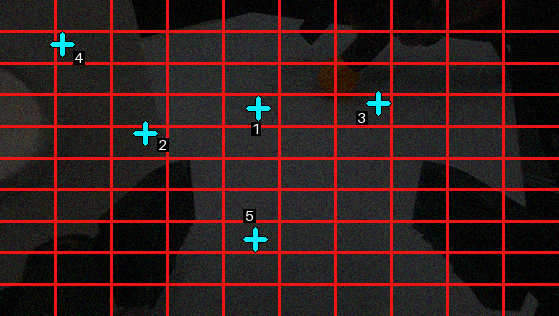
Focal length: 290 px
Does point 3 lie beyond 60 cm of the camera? nope
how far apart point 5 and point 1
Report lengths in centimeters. 15.7 cm
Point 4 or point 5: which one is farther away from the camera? point 5
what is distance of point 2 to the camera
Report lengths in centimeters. 10.6 cm
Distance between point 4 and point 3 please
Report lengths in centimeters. 26.7 cm
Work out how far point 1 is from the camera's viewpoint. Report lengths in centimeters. 28.1 cm
